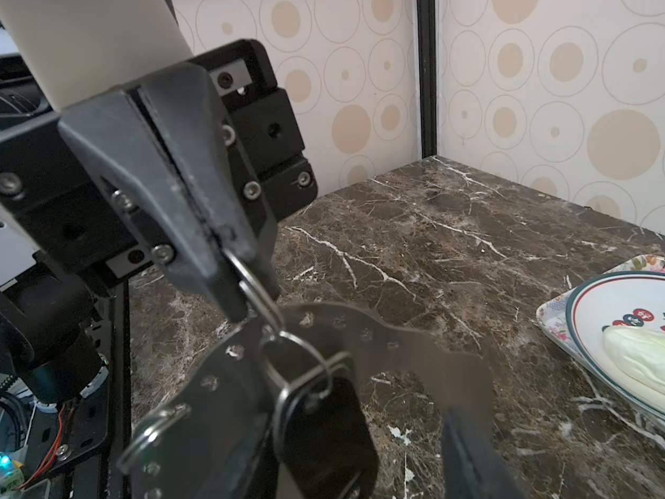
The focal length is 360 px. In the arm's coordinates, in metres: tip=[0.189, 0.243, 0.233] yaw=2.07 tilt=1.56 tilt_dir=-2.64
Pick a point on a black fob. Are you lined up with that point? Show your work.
Black fob: pixel (327, 447)
Where the gripper would land if lowered vertically: (361, 431)
Offset right in the picture ≈ -0.006 m
Offset up in the picture ≈ -0.013 m
Picture right, in the arm's axes = (cos(yaw), sin(yaw)) = (cos(2.07), sin(2.07)) = (-0.479, 0.878)
Picture up, in the arm's axes = (-sin(yaw), cos(yaw)) = (-0.878, -0.479)
Move = offset right * picture right + offset up * picture up = -0.006 * (-0.479, 0.878) + (-0.013) * (-0.878, -0.479) = (0.014, 0.001) m
Target = tip + move = (0.189, 0.243) + (0.014, 0.001) = (0.203, 0.244) m
Length of the move = sqrt(0.014^2 + 0.001^2) = 0.014 m
Lined up (within 0.02 m)? 0.014 < 0.02, so yes
